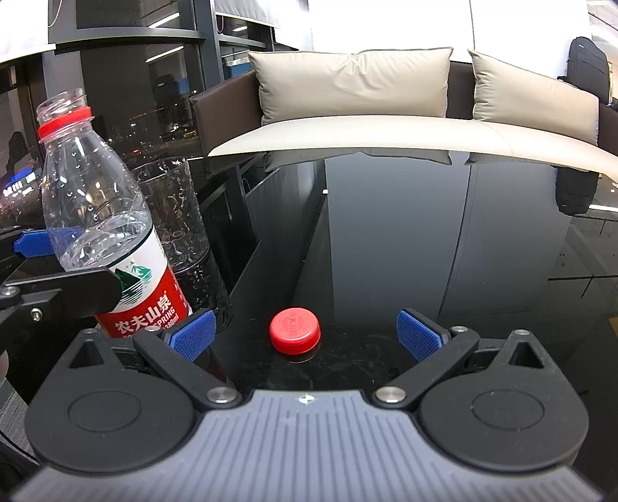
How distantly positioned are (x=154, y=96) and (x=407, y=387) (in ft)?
8.36

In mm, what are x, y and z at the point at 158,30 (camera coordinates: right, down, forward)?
(-1202, -1743, 1527)

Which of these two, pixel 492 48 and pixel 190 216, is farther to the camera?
pixel 492 48

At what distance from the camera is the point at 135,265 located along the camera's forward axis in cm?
12.4

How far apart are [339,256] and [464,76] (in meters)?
1.53

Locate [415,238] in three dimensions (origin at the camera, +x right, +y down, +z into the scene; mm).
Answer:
(143, -16, 373)

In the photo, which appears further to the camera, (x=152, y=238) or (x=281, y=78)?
(x=281, y=78)

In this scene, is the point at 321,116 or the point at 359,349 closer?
the point at 359,349

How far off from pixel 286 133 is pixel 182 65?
74.95 inches

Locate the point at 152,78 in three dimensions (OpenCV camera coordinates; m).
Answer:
(-1.277, -1.394, 1.762)

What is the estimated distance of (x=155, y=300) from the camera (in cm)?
13.5

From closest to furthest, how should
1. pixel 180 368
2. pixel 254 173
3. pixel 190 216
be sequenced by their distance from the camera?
pixel 180 368, pixel 190 216, pixel 254 173

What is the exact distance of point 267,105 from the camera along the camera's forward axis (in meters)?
1.37

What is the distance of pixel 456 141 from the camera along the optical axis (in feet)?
2.79

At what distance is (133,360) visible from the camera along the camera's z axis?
0.07 metres

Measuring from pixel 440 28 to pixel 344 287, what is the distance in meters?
1.71

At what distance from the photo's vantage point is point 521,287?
284 mm

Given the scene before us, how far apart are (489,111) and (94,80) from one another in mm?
2350

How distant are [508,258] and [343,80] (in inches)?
48.15

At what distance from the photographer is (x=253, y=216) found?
1.464 ft

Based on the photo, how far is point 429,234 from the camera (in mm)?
379

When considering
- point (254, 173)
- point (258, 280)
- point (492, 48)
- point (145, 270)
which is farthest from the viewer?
point (492, 48)

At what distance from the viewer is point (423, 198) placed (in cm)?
46.9
